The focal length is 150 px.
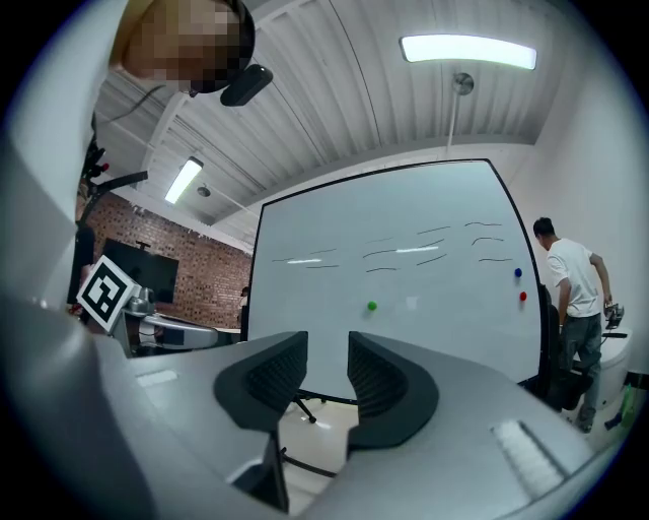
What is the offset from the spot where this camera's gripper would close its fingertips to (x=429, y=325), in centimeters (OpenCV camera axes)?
(30.0, 13.7, 26.0)

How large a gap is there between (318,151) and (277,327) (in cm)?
170.4

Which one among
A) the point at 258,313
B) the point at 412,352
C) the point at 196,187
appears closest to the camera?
the point at 412,352

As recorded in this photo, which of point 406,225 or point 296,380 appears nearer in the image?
point 296,380

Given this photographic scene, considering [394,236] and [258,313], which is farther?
[258,313]

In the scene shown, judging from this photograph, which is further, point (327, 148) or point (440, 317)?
point (327, 148)

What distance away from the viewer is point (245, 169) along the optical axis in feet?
5.55

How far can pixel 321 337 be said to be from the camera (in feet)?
1.58

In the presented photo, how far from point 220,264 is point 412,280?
3.59 metres

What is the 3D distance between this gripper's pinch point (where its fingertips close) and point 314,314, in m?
0.43

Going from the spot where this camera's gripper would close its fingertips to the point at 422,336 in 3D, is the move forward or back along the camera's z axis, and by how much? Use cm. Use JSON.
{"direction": "forward", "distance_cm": 25.9}

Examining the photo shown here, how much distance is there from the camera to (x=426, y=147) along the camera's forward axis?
3.841 feet

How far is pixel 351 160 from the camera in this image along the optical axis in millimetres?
1504

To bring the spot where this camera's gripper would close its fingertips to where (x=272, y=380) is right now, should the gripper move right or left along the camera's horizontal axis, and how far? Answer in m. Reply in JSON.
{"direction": "left", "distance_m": 0.022}

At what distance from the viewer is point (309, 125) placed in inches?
46.72

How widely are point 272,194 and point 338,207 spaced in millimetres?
1703

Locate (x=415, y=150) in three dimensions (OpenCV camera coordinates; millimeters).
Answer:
(888, -1069, 1219)

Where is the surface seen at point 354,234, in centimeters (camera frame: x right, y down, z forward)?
(10.2, -8.7, 54.1)

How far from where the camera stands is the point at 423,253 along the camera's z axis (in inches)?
16.84

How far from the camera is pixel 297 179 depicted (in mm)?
1809

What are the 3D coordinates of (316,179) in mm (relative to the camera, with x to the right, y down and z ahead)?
(-105, -927, 1684)

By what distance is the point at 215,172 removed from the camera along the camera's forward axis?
5.396ft

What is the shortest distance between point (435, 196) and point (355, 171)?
4.390ft

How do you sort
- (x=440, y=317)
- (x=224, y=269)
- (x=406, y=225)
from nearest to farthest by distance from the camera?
(x=440, y=317)
(x=406, y=225)
(x=224, y=269)

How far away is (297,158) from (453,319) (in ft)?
6.35

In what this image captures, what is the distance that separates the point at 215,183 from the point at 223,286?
7.115 ft

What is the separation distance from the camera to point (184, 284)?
7.425 feet
